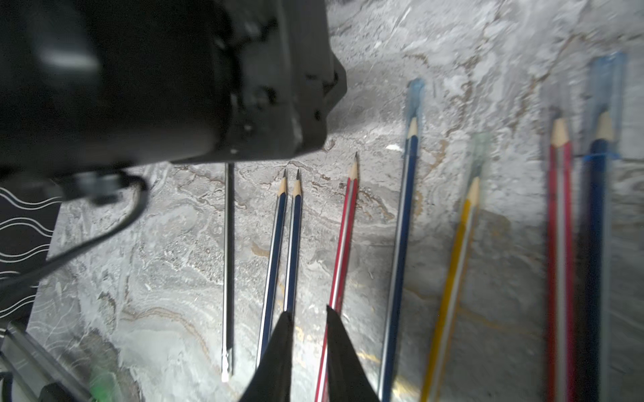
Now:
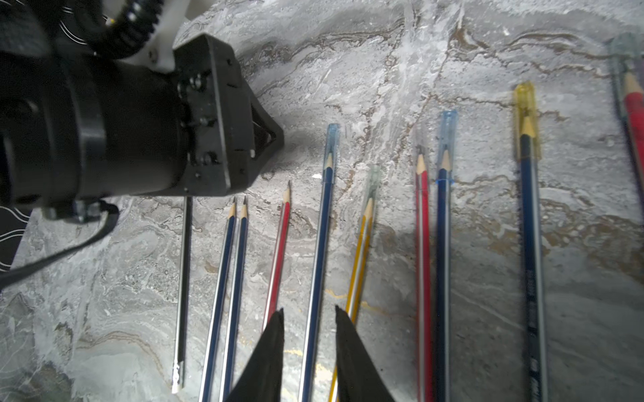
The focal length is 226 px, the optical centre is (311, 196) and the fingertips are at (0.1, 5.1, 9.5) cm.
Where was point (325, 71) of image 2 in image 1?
[403, 10]
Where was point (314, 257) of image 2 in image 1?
[392, 248]
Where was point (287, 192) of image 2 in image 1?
[353, 166]
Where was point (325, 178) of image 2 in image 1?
[409, 150]
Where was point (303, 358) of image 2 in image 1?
[381, 366]
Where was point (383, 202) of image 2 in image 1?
[492, 183]
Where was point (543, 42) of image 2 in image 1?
out of view
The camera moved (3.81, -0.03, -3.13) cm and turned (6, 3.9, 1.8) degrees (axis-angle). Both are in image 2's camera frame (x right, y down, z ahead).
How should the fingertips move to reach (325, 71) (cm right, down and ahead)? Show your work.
Match in image 1: (403, 10)
Lens distortion: small
Without the rotation = (403, 10) rotated by (-6, -3.9, -1.8) degrees = (375, 48)
Disparity in x = 375 - 325 = 50 px
Pixels from centre = 375 - 311 = 64 px
Depth = (focal length · move right - pixels from centre · move ahead) / disparity = (226 · 3.81 - 64 · (-3.13)) / 50 = (861.06 - (-200.32)) / 50 = 1061.38 / 50 = 21.2 cm
Right of the camera ≈ 1.3 cm
Down from the camera ≈ -11.0 cm
Offset = (right, down, depth) - fingertips = (1.3, -11.0, 21.2) - (0.1, 5.1, 9.5) = (1.2, -16.1, 11.7) cm
Is that point where the fingertips would close? no
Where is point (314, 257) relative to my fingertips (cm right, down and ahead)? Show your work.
Match in image 1: (392, 248)
Lens distortion: small
Without the rotation = (392, 248) rotated by (-6, -3.9, -1.8) degrees = (379, 270)
Disparity in x = 379 - 314 = 65 px
Pixels from centre = 379 - 311 = 68 px
Depth = (focal length · move right - pixels from centre · move ahead) / disparity = (226 · 3.81 - 68 · (-3.13)) / 65 = (861.06 - (-212.84)) / 65 = 1073.9 / 65 = 16.5 cm
Right of the camera ≈ 0.2 cm
Down from the camera ≈ 4.1 cm
Offset = (right, down, depth) - fingertips = (0.2, 4.1, 16.5) - (0.1, 5.1, 9.5) = (0.1, -1.0, 7.0) cm
Is that point where the fingertips would close? no
